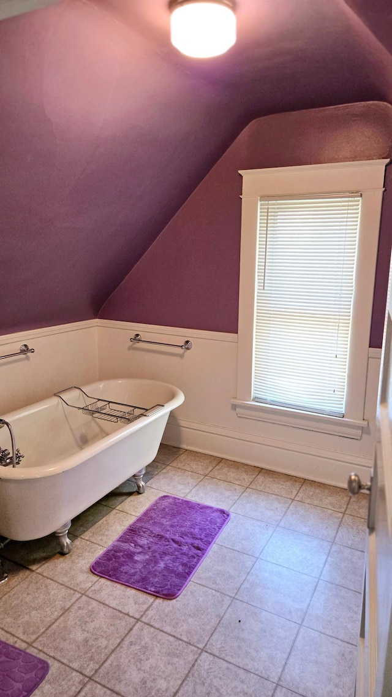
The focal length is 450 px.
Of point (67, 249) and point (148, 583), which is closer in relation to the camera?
point (148, 583)

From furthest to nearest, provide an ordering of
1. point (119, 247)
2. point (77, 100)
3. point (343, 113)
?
point (119, 247) > point (343, 113) > point (77, 100)

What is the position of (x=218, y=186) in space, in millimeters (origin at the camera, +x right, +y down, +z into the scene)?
(155, -1098, 3057)

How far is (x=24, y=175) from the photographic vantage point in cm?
197

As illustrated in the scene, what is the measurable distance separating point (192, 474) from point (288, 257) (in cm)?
163

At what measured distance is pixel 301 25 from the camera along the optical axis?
162cm

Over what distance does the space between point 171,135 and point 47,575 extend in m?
2.33

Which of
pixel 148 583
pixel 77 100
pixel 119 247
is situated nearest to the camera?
pixel 77 100

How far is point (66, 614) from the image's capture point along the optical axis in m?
1.99

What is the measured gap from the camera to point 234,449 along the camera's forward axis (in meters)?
3.40

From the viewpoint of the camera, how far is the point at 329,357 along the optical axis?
2895 millimetres

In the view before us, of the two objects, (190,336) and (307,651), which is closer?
(307,651)

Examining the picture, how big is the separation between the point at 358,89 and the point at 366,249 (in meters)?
0.84

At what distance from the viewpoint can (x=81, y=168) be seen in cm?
217

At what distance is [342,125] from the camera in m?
2.61

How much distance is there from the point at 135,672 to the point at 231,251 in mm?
2387

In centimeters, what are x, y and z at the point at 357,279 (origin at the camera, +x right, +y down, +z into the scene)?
(97, -41, 271)

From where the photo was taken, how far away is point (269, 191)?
287 centimetres

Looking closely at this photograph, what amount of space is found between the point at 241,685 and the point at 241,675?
0.04 m

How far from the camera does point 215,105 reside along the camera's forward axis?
7.88 ft

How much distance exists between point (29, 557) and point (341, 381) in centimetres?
207

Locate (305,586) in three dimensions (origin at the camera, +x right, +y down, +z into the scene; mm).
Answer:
(532, 1153, 2188)

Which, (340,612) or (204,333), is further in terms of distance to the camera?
(204,333)
